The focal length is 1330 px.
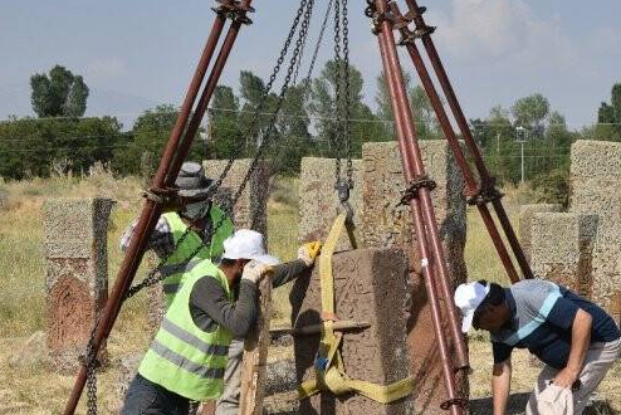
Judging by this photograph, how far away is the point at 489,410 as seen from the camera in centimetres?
947

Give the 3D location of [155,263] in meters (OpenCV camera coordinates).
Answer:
(-1.62, 0.59, 14.03)

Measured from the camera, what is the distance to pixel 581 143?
1359cm

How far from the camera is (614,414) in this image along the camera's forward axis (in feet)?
33.4

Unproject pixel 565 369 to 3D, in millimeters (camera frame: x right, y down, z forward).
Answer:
(1397, 886, 7250)

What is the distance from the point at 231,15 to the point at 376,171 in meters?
2.78

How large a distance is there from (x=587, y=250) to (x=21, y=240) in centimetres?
1209

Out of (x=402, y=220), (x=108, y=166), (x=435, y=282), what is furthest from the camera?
(x=108, y=166)

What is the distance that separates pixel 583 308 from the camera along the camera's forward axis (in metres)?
7.21

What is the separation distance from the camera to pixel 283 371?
11.0m

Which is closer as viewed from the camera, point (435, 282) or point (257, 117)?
point (435, 282)

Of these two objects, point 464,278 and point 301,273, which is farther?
point 464,278

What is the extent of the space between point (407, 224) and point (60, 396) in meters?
3.55

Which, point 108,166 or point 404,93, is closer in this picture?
point 404,93

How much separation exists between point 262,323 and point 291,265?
18.7 inches

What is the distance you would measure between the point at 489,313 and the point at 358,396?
2.65 ft

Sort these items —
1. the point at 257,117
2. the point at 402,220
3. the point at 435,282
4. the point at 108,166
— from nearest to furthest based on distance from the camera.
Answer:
1. the point at 435,282
2. the point at 257,117
3. the point at 402,220
4. the point at 108,166

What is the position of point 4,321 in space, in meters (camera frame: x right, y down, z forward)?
(-3.48, 1.30, 15.34)

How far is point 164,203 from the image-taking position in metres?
7.51

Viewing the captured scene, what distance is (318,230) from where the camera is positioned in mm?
13262

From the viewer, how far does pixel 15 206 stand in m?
29.6

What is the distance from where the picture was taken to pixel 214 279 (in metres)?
6.74

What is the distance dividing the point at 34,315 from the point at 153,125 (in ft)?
69.6
